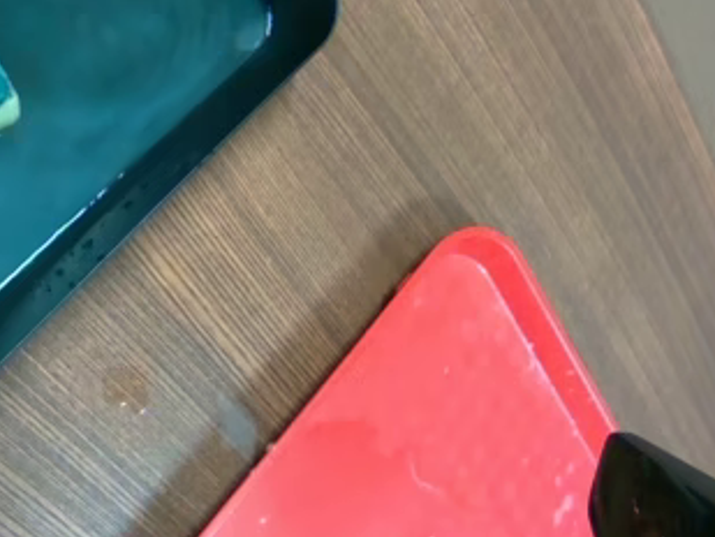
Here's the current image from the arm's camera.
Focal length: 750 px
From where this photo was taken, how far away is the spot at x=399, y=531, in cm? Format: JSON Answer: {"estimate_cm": 38.9}
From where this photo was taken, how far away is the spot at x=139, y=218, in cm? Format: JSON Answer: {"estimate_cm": 25.8}
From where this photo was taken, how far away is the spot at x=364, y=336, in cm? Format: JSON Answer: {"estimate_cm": 36.4}
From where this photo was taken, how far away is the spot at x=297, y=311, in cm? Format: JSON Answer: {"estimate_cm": 34.4}
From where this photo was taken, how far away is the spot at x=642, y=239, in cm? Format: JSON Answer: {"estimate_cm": 52.4}
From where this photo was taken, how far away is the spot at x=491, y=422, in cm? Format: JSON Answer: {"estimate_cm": 42.9}
